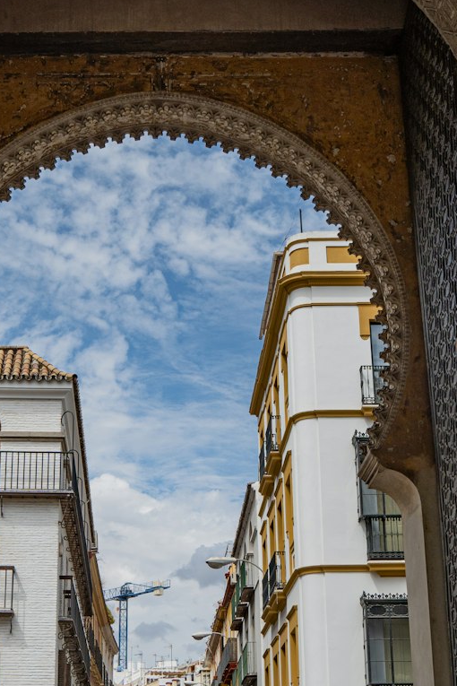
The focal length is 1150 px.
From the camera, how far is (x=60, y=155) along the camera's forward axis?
6352mm

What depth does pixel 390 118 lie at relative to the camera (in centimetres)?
636

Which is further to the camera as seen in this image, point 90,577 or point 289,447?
point 90,577

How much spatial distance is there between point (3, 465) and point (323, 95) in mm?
15349

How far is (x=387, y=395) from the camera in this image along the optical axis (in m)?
5.72

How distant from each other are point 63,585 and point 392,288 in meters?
16.3

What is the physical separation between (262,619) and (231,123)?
64.4 ft

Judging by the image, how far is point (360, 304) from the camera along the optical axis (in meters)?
18.7

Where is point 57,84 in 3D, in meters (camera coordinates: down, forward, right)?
(-1.40, 6.37, -0.93)

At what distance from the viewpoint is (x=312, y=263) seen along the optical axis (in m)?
18.9

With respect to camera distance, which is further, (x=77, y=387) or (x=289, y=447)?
(x=77, y=387)

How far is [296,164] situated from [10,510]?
15108mm

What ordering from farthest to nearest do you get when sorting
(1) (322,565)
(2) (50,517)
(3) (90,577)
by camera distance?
1. (3) (90,577)
2. (2) (50,517)
3. (1) (322,565)

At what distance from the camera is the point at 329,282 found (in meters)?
18.6

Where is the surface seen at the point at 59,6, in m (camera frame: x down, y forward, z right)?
(-1.74, 6.12, -0.88)

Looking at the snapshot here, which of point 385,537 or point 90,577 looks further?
point 90,577

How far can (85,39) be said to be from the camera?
6.23m

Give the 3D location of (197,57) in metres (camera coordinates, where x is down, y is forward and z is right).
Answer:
(-1.54, 6.41, -0.17)

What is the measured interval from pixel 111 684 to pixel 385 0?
47447 mm

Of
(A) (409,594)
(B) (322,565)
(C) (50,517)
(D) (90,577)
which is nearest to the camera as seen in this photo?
(A) (409,594)

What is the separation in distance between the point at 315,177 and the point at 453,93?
3.50 feet

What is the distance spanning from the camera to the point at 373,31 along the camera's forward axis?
6276 millimetres

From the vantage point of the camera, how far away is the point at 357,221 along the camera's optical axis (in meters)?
6.13
